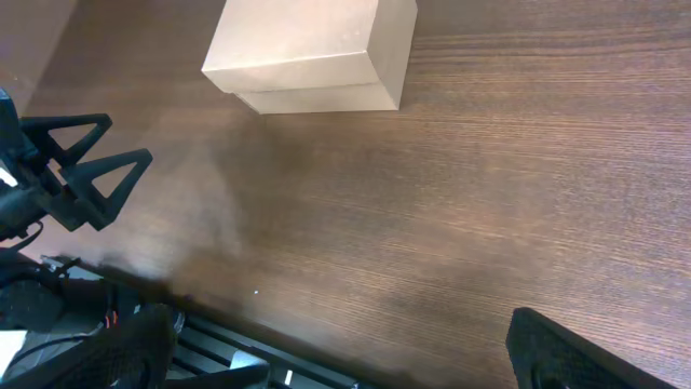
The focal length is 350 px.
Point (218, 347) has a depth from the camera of 367 mm.
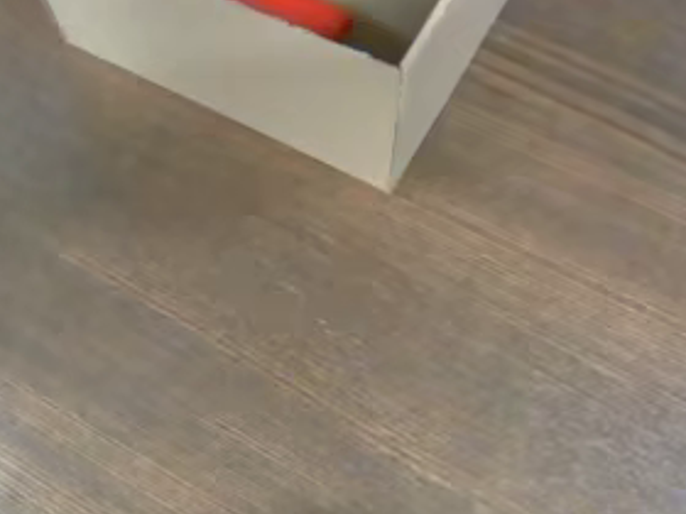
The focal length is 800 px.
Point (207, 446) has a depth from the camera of 340 mm.
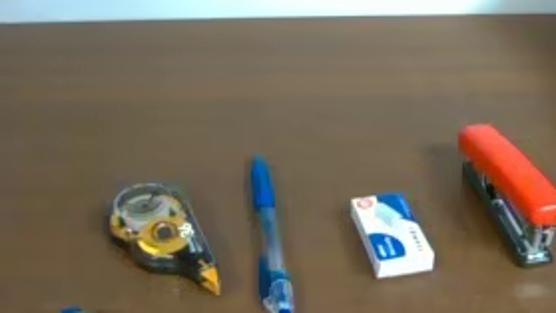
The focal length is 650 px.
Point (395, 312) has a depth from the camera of 313 mm.
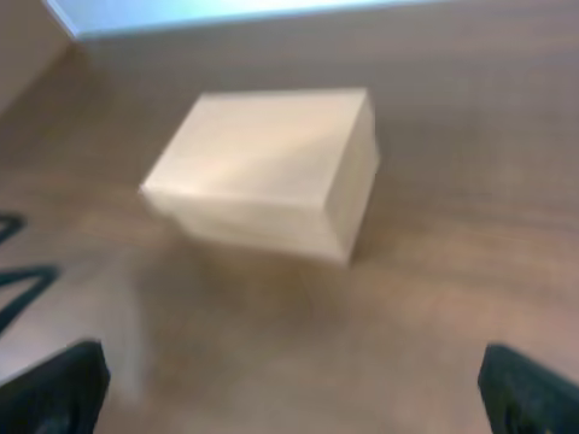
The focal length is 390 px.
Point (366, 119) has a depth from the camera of 374 mm.
